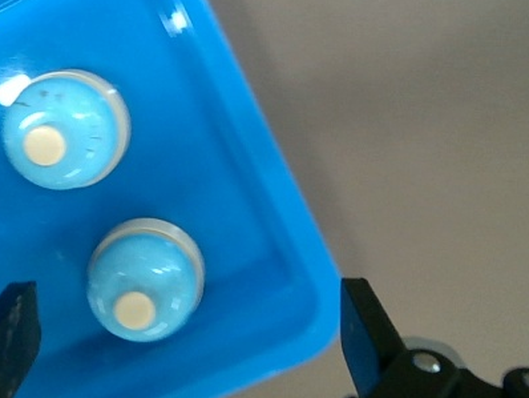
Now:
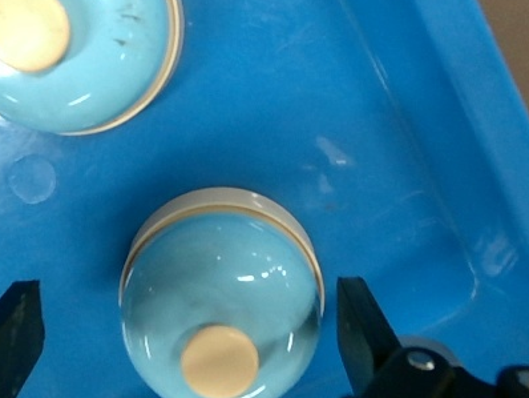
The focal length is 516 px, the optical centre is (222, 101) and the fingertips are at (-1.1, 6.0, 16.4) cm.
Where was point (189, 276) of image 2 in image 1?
[124, 266]
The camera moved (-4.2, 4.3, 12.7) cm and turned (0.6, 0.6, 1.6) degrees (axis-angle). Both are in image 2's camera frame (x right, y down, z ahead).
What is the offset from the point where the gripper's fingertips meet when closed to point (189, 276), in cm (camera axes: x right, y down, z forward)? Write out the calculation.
In image 1: (124, 266)
Lens distortion: small
Without the rotation = (124, 266) rotated by (-0.6, -0.6, -1.6) degrees = (123, 275)
Disparity in x = 123 - 189 = -66 px
Pixels from centre = 123 - 222 = -99 px
Depth = (focal length × move right - pixels from centre × move ahead) / disparity = (516 × (-4.2) - (-99) × 12.7) / (-66) = (-2167.2 - (-1257.3)) / (-66) = -909.9 / (-66) = 13.8 cm
Right of the camera = (x - centre x) × depth / focal length = (189 - 222) × 13.8 / 516 = -0.9 cm
Down from the camera = (y - centre y) × depth / focal length = (276 - 101) × 13.8 / 516 = 4.7 cm
Offset = (right, down, depth) - fingertips = (-0.9, 4.7, 13.8) - (-1.1, 6.0, 16.4) = (0.2, -1.3, -2.6) cm
Would closing now pinch that exact spot? maybe
